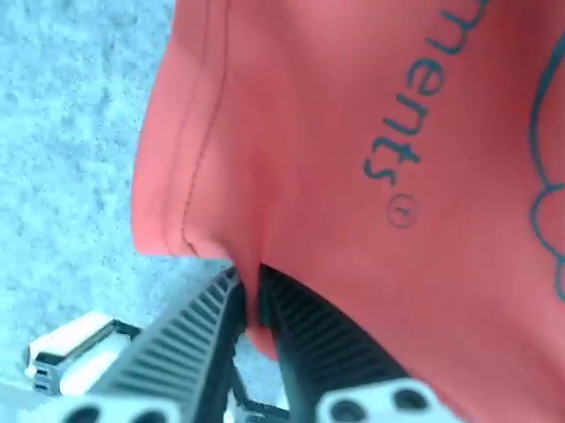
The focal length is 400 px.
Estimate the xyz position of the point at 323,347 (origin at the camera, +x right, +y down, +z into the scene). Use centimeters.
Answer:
(1.1, 3.3, 9.4)

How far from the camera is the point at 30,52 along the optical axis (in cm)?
15.8

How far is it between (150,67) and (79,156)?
0.198 feet

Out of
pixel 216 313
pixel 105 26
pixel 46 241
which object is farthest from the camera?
pixel 46 241

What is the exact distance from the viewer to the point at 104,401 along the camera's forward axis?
0.073 m

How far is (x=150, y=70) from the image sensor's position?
152 mm

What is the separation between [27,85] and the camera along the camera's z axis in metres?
0.166

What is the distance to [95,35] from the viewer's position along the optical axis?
150 mm

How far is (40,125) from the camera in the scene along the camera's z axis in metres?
0.177

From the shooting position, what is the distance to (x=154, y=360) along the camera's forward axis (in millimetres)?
88

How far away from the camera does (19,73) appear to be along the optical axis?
0.537ft

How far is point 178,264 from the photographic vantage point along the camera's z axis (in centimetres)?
20.9

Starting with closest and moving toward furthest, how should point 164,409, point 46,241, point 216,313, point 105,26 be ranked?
point 164,409 → point 216,313 → point 105,26 → point 46,241

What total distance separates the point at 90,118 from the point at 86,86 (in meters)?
0.014

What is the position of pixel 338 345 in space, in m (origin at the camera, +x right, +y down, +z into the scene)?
(0.015, 0.032, 0.094)

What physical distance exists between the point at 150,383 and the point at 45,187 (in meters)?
0.149

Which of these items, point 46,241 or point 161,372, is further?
point 46,241

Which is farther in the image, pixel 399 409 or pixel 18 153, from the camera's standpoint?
pixel 18 153

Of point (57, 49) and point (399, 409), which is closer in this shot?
point (399, 409)

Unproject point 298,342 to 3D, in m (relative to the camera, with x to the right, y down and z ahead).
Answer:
(0.006, 0.032, 0.097)

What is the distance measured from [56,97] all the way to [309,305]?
13.7 cm

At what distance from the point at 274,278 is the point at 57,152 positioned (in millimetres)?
124

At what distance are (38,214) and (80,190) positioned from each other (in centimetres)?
3.0
